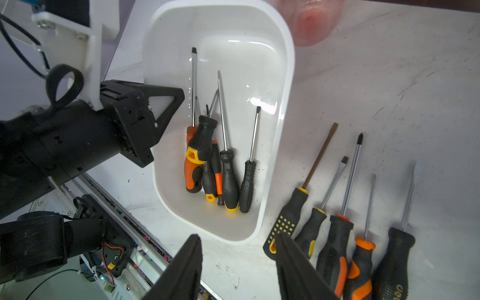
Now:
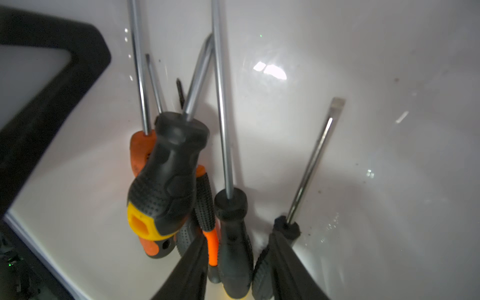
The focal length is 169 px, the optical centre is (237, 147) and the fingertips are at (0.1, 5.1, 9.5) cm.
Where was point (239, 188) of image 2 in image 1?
[230, 148]
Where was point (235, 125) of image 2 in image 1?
[227, 121]
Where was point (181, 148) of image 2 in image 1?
[208, 125]
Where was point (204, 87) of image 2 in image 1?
[215, 107]
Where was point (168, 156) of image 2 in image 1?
[203, 128]
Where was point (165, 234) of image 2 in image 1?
[201, 159]
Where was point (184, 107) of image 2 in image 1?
[209, 113]
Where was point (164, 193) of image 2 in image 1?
[201, 142]
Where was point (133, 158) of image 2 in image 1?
[188, 135]
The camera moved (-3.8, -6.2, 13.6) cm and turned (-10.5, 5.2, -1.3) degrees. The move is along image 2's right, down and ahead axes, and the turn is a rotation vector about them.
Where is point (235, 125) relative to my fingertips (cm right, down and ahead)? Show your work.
Same point in image 1: (227, 121)
Lens distortion: small, but non-square pixels can throw off triangulation
Depth by eye ≈ 9.5 cm
Right of the camera = (x - centre x) * depth / focal length = (235 - 237) * 9.5 / 169 = -0.1 cm
Down from the camera = (y - centre y) * depth / focal length = (125 - 147) * 9.5 / 169 = -1.2 cm
Offset = (right, down, depth) - fingertips = (-0.1, -1.2, 9.5) - (0.1, 5.1, 9.5) = (-0.2, -6.3, 0.0) cm
Is that point where the fingertips would close? no
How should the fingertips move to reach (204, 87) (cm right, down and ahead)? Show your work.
Same point in image 1: (215, 107)
Lens distortion: small, but non-square pixels can throw off triangulation
Depth by eye ≈ 9.2 cm
Right of the camera ≈ -1.8 cm
Down from the camera ≈ -3.1 cm
Offset = (right, down, depth) - fingertips = (-1.8, -3.1, 9.2) - (0.1, 5.1, 9.5) = (-1.9, -8.2, -0.3) cm
Is that point where the fingertips would close? no
